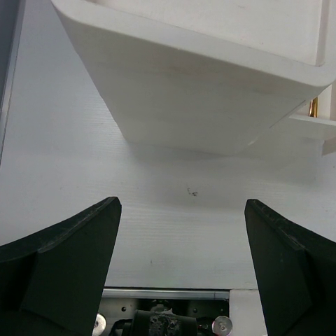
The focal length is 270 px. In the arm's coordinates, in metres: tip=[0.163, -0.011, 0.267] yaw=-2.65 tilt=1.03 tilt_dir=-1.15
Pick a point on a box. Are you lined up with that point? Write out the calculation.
Box: at (202, 91)
Spot straight below the gripper: (168, 208)
Offset right in the picture ≈ 0.019 m
Offset up in the picture ≈ 0.088 m
Picture right, in the arm's axes = (cos(yaw), sin(yaw)) = (cos(-2.65), sin(-2.65)) = (-0.882, -0.472)
Picture up, in the arm's axes = (-sin(yaw), cos(yaw)) = (0.472, -0.882)
Move = offset right * picture right + offset up * picture up = 0.019 * (-0.882, -0.472) + 0.088 * (0.472, -0.882) = (0.025, -0.087) m
Goal = tip + move = (0.163, -0.011) + (0.025, -0.087) = (0.188, -0.098) m
Length of the move = sqrt(0.025^2 + (-0.087)^2) = 0.091 m
Lined up (within 0.02 m)? 0.091 >= 0.02, so no
